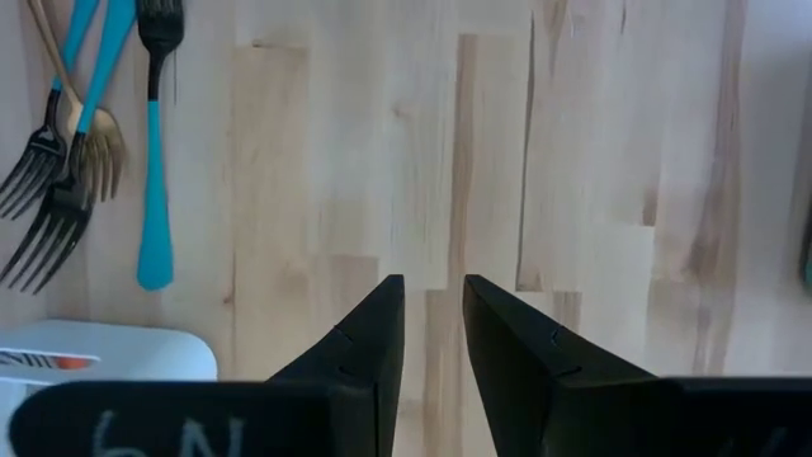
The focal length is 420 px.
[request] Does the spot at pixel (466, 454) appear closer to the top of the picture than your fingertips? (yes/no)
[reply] No
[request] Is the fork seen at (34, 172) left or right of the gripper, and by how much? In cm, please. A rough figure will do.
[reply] Left: 23 cm
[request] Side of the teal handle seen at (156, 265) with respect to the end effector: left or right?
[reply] Left
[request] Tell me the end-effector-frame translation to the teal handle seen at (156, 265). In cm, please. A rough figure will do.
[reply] Left: 16 cm / down: 6 cm / forward: 13 cm
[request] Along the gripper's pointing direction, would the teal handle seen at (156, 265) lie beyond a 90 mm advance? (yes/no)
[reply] Yes
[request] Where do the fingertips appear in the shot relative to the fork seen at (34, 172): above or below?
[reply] Below
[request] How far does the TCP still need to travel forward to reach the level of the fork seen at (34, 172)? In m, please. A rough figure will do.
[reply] 0.14 m
